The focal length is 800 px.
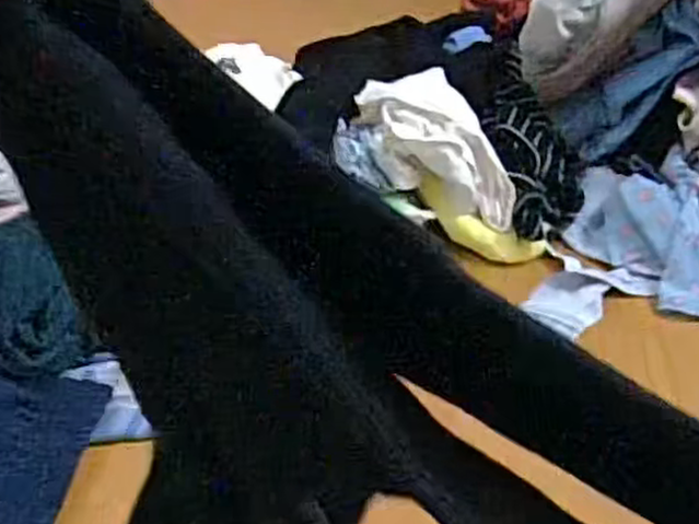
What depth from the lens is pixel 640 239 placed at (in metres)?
0.84

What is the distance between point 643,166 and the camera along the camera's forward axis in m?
0.91

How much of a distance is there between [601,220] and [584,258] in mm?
50

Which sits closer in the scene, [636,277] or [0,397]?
[0,397]

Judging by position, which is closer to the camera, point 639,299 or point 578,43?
point 639,299

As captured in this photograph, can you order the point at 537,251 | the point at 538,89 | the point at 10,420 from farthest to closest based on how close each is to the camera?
the point at 538,89
the point at 537,251
the point at 10,420

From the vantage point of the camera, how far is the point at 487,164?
874 mm

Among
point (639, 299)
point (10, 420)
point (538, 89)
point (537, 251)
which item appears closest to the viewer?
point (10, 420)

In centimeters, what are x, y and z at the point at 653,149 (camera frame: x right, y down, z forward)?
(35.4, -13.1, 89.9)

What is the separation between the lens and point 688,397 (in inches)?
26.21

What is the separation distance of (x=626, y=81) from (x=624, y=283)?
0.851 ft

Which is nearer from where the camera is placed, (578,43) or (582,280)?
(582,280)

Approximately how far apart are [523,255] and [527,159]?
0.403ft

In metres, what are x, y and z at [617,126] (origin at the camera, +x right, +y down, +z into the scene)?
(0.321, -0.162, 0.927)

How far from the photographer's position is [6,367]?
0.73 m

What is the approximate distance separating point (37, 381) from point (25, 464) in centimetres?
7.1

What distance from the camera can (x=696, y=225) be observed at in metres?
0.81

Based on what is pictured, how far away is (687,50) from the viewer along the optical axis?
86.5cm

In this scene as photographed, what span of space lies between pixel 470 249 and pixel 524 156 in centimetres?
13.6

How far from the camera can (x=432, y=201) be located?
0.89m

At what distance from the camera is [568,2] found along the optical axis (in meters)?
0.93

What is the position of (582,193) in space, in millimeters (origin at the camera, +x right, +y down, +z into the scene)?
(273, -81, 916)

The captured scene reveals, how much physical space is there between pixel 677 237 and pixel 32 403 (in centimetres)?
63.0
